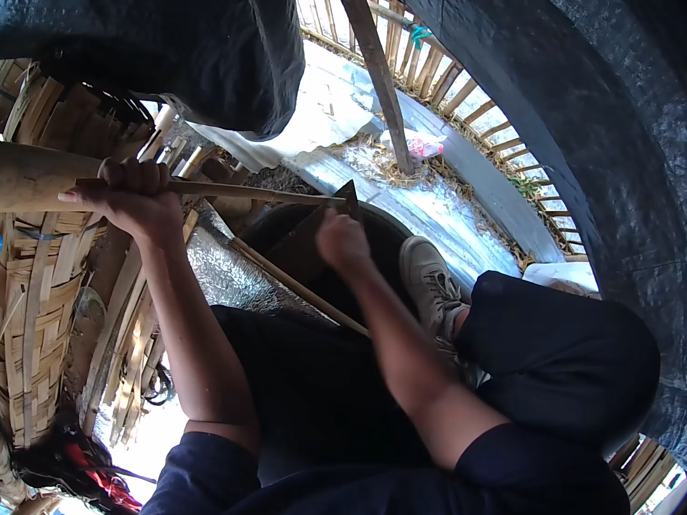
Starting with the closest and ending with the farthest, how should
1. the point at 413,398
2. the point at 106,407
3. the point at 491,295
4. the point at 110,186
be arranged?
the point at 110,186 < the point at 413,398 < the point at 491,295 < the point at 106,407

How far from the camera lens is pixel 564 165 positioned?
0.40m

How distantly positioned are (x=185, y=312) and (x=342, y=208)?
0.40 meters

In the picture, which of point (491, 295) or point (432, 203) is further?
point (432, 203)

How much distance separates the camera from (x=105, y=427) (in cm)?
49.5

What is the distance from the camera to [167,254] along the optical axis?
25.7 centimetres

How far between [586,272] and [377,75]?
91.4 centimetres

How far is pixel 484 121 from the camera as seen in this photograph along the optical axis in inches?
43.47

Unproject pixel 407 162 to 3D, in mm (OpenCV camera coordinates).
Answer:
(227, -331, 929)

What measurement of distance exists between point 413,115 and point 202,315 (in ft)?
3.33

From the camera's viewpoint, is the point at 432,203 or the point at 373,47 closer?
the point at 373,47

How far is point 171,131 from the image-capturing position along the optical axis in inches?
40.23

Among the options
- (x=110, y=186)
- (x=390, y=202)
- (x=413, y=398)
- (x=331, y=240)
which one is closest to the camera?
(x=110, y=186)

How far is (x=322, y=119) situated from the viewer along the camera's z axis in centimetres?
99.9

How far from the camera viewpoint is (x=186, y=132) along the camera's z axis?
103.9 cm

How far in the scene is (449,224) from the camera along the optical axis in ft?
3.29

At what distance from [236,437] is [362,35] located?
2.607 feet

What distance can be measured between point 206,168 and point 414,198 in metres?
0.76

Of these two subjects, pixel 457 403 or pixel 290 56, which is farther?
pixel 290 56

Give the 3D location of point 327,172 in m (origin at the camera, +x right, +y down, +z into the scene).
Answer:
(-0.053, -0.287, 0.921)

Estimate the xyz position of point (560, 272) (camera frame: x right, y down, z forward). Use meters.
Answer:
(0.789, 0.057, 0.791)

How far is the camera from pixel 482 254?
3.301ft

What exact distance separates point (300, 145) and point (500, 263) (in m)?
0.89
